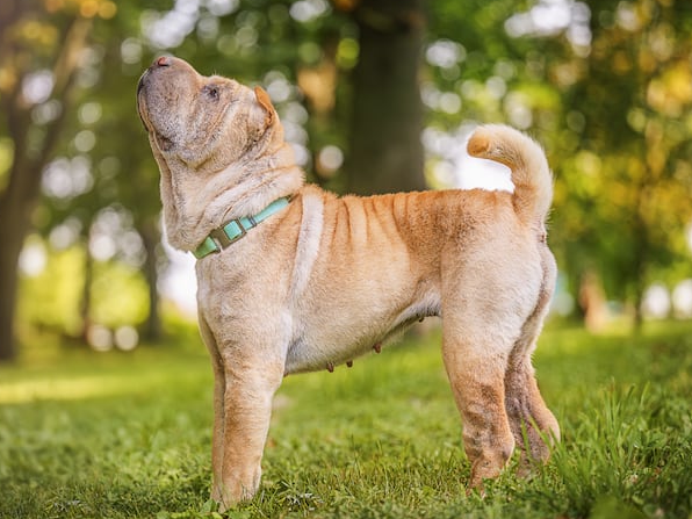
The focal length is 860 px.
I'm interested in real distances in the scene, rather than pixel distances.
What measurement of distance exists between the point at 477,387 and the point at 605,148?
10.0 m

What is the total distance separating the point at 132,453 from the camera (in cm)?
564

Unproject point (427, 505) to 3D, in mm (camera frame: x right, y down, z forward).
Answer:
(337, 1015, 3575)

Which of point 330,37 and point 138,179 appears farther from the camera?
point 138,179

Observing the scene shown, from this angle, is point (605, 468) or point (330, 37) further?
point (330, 37)

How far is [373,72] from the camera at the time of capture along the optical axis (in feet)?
37.2

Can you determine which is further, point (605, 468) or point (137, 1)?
point (137, 1)

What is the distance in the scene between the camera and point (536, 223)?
4208 mm

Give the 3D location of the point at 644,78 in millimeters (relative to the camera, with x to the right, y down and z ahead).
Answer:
(4579, -2776, 13424)

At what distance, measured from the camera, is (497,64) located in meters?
18.1

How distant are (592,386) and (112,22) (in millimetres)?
14286

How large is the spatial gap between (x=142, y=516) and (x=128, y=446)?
208 cm

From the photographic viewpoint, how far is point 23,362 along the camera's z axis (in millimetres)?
20131

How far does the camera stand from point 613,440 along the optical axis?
366 cm

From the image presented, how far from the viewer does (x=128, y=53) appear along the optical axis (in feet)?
70.1

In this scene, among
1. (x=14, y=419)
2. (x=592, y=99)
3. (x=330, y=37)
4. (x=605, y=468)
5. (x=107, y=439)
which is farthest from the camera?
(x=330, y=37)

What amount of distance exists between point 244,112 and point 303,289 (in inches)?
37.5

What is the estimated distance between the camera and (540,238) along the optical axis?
165 inches

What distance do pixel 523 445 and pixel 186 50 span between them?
1369 centimetres

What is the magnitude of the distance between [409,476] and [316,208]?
1424 millimetres

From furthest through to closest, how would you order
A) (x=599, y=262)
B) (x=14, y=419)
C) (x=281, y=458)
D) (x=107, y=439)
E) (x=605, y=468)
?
1. (x=599, y=262)
2. (x=14, y=419)
3. (x=107, y=439)
4. (x=281, y=458)
5. (x=605, y=468)

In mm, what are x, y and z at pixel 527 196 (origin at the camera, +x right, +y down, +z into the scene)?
(874, -302, 4196)

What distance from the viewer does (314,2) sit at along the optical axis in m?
15.4
